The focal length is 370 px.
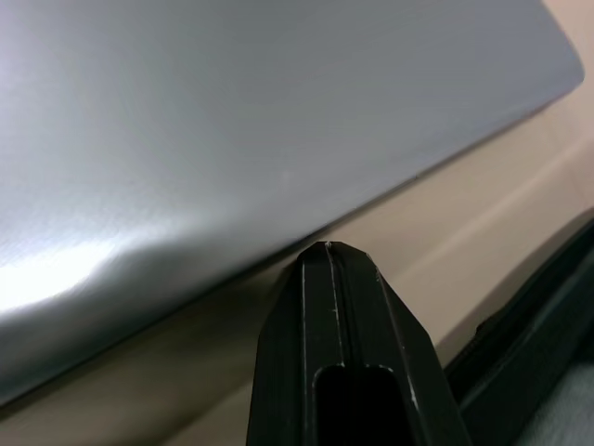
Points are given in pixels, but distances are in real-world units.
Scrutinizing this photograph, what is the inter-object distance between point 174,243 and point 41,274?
2.3 centimetres

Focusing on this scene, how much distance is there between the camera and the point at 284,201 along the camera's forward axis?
0.08 m

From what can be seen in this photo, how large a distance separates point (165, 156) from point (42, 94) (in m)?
0.03

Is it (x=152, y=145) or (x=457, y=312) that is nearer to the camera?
(x=152, y=145)

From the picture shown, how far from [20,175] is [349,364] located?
0.217 feet

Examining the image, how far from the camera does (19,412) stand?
6.6 cm

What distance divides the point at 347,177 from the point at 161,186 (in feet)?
0.14

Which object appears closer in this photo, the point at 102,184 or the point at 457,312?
the point at 102,184

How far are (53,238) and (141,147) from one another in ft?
0.08

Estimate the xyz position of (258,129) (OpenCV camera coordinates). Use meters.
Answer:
(-0.009, -0.020, 0.081)

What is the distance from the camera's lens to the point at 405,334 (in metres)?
0.07

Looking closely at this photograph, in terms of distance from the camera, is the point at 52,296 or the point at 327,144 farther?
the point at 327,144

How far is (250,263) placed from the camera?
75 millimetres

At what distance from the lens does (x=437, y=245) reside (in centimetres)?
11.8

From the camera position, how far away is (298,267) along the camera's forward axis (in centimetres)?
7.3

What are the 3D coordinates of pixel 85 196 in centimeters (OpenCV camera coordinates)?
(-4.0, -0.5, 6.8)

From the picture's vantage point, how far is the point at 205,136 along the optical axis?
0.08 m

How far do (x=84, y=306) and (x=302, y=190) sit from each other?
47mm

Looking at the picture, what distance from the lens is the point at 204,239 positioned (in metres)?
0.07

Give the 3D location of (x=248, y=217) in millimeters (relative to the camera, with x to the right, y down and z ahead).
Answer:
(-10, -1, 76)

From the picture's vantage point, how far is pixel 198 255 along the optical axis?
0.07 meters
